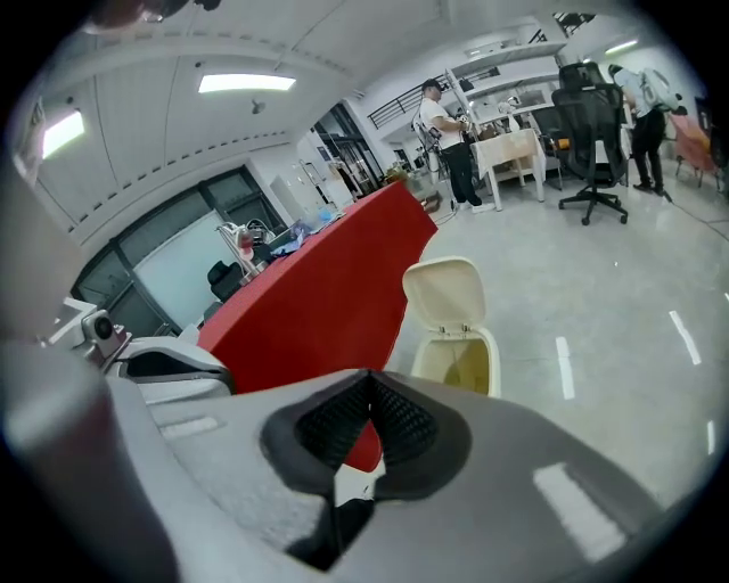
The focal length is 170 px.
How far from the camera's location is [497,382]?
316mm

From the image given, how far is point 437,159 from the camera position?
5.754ft

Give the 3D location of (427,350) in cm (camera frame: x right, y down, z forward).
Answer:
(17.9, 19.5, 47.0)

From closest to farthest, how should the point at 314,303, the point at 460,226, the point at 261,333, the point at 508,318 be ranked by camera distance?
1. the point at 261,333
2. the point at 314,303
3. the point at 508,318
4. the point at 460,226

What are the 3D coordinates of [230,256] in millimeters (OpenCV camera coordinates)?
(-2463, -483, 2661)

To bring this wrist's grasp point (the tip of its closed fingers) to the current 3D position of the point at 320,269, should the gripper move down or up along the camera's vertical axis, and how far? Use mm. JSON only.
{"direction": "up", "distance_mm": 78}

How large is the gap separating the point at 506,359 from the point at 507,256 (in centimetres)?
84.8

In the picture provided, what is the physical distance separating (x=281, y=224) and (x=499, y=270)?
380.6 cm

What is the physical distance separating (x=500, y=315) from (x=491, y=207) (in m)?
1.683

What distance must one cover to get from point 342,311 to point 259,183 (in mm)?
4130

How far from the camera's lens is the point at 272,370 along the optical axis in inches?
8.44

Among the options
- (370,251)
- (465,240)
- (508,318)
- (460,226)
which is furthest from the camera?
(460,226)

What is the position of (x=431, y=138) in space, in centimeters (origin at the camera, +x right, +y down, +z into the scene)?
(74.7, -167.1, 158.0)

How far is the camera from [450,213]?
2262mm

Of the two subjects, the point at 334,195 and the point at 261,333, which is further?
the point at 334,195

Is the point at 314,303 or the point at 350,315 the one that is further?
the point at 350,315

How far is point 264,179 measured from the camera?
2.931 metres

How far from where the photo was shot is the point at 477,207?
1876 mm

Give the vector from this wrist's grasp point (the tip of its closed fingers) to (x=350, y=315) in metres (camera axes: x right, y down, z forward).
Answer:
(-0.025, 0.011, 0.230)

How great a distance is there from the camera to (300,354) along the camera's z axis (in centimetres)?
25.0

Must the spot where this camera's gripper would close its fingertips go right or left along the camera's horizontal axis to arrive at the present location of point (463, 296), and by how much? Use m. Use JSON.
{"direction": "right", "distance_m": 0.234}

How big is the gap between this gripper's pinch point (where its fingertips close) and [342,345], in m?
0.219

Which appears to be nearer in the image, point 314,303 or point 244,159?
point 314,303

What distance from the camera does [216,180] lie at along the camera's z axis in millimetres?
2471

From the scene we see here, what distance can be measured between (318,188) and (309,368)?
396.8cm

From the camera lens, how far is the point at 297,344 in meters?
0.252

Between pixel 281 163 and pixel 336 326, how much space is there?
4.396 metres
